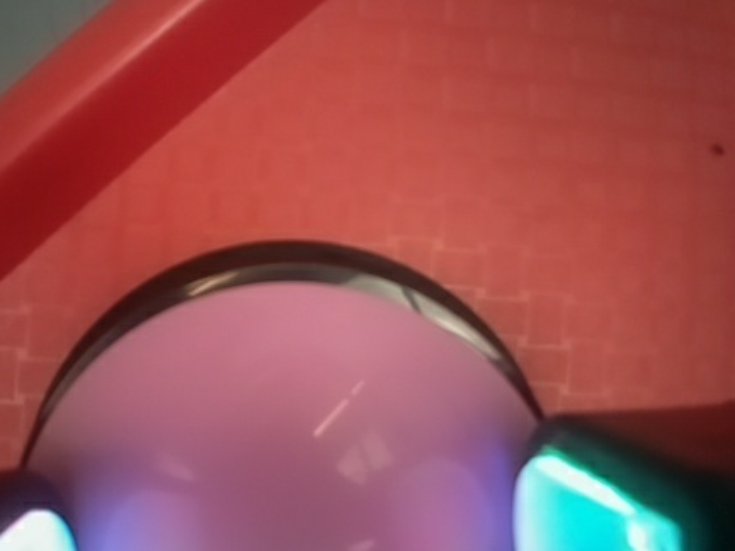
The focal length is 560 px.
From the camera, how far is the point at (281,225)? 10.1 centimetres
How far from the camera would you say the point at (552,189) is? 10.9 centimetres
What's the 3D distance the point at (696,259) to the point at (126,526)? 11.0 centimetres
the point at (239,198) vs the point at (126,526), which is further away the point at (239,198)
